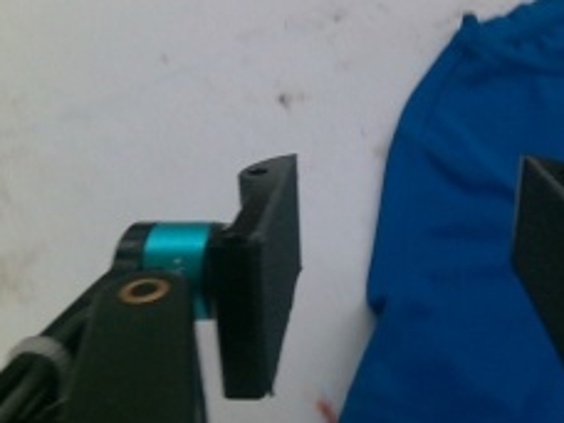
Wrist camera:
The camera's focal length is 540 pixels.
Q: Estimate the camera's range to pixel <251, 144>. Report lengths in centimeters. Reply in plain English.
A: 22.1 cm from the camera.
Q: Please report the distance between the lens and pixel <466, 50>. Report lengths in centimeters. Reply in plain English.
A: I'd say 26.2 cm.
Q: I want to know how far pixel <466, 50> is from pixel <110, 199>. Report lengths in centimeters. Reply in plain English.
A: About 18.3 cm apart.
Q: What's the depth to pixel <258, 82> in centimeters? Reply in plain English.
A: About 24.7 cm from the camera.
